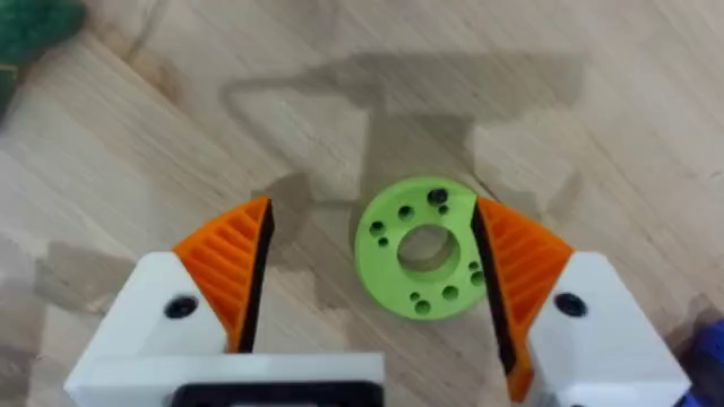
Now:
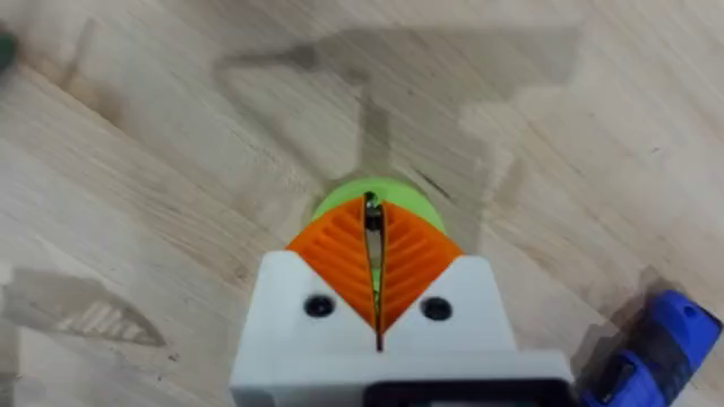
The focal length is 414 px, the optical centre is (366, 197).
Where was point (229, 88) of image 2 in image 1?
[293, 76]
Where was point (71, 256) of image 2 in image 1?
[111, 234]
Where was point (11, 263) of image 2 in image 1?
[48, 237]
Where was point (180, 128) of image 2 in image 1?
[239, 112]
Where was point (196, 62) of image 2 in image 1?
[263, 47]
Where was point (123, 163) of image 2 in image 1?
[177, 143]
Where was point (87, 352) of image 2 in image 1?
hidden
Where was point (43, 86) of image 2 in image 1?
[107, 58]
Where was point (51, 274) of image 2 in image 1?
[87, 251]
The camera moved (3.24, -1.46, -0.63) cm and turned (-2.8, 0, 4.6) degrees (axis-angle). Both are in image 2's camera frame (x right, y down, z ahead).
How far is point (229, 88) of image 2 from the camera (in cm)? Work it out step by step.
Match in image 1: (293, 76)
Lens distortion: small
With the camera's turn undone = (293, 76) rotated by (2.8, 0, -4.6) degrees = (281, 60)
Disparity in x = 281 - 229 = 52 px
Pixels from centre = 281 - 366 = -85 px
Depth = (focal length · move right - pixels from centre · move ahead) / disparity = (414 · 3.24 - (-85) · (-0.63)) / 52 = (1341.36 - 53.55) / 52 = 1287.81 / 52 = 24.8 cm
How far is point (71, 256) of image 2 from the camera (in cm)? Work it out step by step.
Match in image 1: (111, 234)
Lens distortion: small
With the camera's turn undone = (111, 234) rotated by (2.8, 0, -4.6) degrees = (115, 234)
Disparity in x = 115 - 71 = 44 px
Pixels from centre = 115 - 366 = -251 px
Depth = (focal length · move right - pixels from centre · move ahead) / disparity = (414 · 3.24 - (-251) · (-0.63)) / 44 = (1341.36 - 158.13) / 44 = 1183.23 / 44 = 26.9 cm
